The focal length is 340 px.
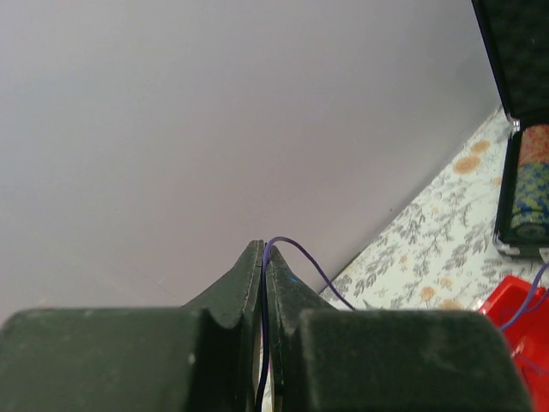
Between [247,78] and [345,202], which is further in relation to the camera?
[345,202]

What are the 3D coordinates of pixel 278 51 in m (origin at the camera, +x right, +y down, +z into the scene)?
(0.013, -0.198, 0.421)

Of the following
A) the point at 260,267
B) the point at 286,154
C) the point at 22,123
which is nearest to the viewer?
the point at 260,267

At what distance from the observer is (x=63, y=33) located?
0.338m

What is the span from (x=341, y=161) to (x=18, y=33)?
41.2cm

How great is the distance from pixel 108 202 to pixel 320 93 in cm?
30.9

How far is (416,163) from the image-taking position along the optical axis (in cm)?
56.2

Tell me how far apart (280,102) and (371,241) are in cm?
28.7

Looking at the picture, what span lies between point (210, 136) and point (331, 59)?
0.193 metres

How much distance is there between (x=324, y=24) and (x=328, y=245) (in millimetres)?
323

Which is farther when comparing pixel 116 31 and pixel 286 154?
pixel 286 154

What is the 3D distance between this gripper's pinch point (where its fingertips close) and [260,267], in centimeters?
4.1

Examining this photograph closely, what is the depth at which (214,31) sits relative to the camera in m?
0.387

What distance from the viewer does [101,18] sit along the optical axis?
34.6 cm

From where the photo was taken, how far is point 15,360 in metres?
0.030

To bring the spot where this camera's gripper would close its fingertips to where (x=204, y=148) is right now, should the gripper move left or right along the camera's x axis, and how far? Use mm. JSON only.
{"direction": "left", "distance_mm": 79}

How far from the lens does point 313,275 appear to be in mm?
562

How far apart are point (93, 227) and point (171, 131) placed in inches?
5.94

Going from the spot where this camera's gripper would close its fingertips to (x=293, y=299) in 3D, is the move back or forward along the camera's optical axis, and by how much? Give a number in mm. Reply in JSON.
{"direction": "back", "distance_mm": 68}

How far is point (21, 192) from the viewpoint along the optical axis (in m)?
0.369

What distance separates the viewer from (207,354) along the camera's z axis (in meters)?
0.035

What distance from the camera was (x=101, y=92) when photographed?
367mm

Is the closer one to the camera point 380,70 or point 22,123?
point 22,123

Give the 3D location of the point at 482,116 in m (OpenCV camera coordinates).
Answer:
(0.375, -0.162, 0.580)

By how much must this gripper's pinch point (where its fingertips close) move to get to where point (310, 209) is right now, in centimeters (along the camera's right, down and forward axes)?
(6.6, -1.7, 36.6)

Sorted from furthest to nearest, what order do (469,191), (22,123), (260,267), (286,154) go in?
(469,191) → (286,154) → (22,123) → (260,267)

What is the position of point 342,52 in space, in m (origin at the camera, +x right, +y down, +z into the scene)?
(0.101, -0.211, 0.452)
